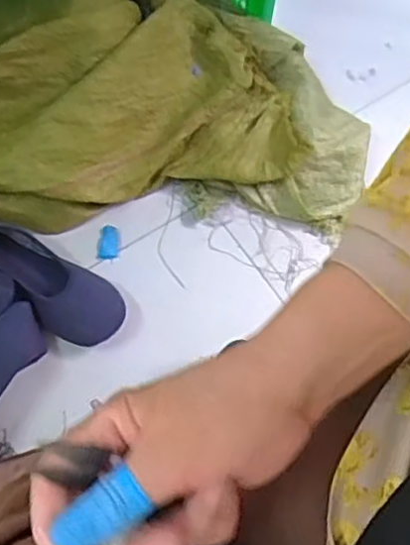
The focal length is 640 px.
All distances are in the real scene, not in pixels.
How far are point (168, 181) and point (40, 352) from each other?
12.62 inches

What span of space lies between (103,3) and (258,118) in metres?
0.275

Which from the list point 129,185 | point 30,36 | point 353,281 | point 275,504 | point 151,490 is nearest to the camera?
point 151,490

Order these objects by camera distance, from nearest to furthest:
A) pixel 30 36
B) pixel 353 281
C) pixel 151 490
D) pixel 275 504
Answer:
pixel 151 490 → pixel 353 281 → pixel 275 504 → pixel 30 36

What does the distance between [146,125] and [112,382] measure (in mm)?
378

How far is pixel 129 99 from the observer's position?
2.906ft

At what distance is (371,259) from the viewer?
30.6cm

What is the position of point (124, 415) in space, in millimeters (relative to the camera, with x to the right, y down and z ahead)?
(-36, 63, 280)

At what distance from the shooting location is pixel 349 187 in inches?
37.50

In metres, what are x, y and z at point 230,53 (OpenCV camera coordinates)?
(0.038, -0.330, 0.958)

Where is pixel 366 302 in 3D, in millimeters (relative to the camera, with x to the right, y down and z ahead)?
(73, 14, 297)

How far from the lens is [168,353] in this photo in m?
0.893

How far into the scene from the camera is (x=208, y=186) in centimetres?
95.7

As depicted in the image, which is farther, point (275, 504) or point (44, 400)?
point (44, 400)

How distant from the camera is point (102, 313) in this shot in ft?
2.786

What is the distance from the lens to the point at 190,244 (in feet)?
3.075

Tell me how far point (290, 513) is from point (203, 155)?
0.684 metres

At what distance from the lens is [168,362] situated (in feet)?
2.902

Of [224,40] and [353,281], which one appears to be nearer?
[353,281]

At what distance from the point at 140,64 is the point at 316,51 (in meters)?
0.414

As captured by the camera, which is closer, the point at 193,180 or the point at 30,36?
the point at 30,36

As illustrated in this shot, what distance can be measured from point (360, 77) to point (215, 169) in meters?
0.339

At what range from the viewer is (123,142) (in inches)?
36.13
